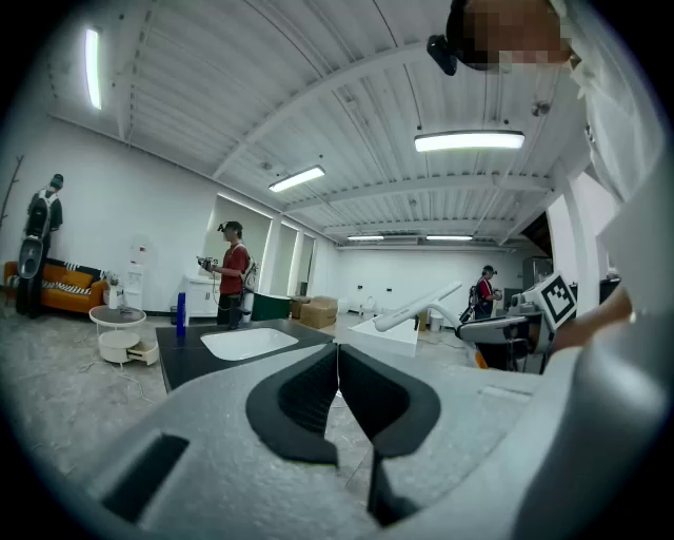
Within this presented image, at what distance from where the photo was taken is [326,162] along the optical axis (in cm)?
230.5

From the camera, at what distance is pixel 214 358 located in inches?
17.48

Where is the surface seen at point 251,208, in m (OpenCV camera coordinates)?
(-2.108, -1.413, 3.495)

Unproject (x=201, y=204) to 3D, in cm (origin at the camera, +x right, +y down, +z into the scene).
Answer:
(-271.5, -124.1, 249.6)

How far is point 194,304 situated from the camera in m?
2.111

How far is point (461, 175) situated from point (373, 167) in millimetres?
1437

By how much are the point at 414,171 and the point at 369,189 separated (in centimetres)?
88.0

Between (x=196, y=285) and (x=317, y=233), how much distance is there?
434.7cm

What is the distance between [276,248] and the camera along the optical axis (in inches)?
165.10

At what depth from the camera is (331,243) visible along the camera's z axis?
612.0cm

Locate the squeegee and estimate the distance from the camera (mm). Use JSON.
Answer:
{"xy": [420, 308], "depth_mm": 245}

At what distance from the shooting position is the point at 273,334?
87.3cm

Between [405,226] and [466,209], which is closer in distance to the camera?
[466,209]

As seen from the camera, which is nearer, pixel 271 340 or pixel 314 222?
pixel 271 340

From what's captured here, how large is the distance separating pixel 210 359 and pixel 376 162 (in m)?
2.721

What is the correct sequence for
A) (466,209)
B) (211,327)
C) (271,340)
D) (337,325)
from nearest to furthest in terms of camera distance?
1. (211,327)
2. (271,340)
3. (466,209)
4. (337,325)

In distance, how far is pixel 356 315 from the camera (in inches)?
217.59

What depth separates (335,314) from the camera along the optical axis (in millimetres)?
4063
